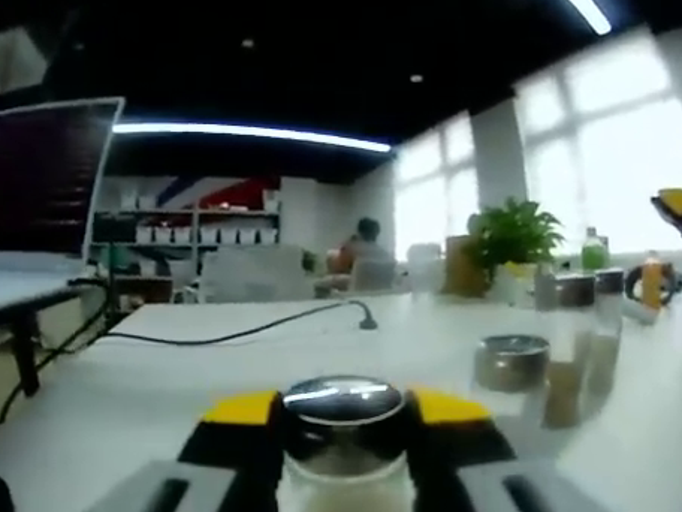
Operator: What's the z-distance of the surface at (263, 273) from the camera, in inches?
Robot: The depth of the surface at (263, 273) is 61.1 in.
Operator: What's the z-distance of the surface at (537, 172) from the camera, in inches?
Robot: The depth of the surface at (537, 172) is 95.5 in.
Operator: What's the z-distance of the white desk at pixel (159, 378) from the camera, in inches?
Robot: The depth of the white desk at pixel (159, 378) is 12.0 in.
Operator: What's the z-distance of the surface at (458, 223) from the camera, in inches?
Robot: The depth of the surface at (458, 223) is 137.4 in.
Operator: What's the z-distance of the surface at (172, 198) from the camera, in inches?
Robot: The depth of the surface at (172, 198) is 190.5 in.
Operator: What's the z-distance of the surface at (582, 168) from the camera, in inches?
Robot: The depth of the surface at (582, 168) is 76.9 in.
